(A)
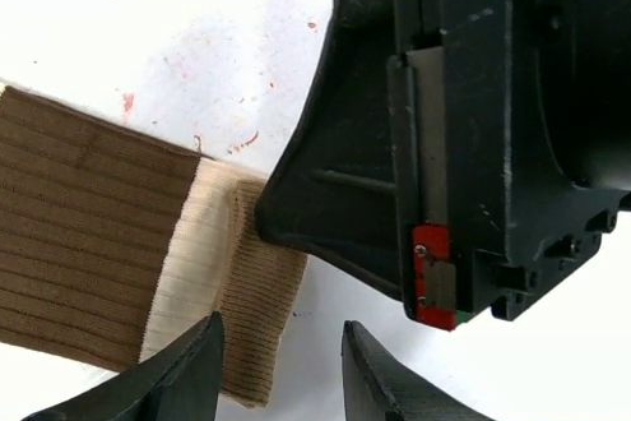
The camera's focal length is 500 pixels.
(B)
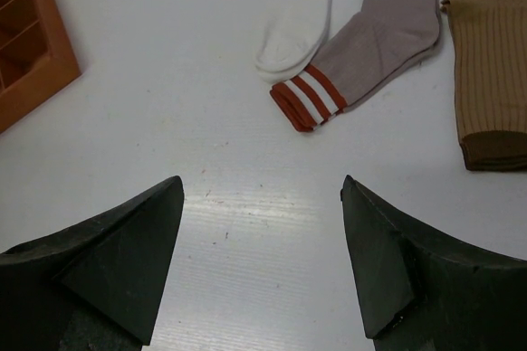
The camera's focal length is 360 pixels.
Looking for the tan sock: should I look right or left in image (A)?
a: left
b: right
a
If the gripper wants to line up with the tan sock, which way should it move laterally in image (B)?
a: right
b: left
a
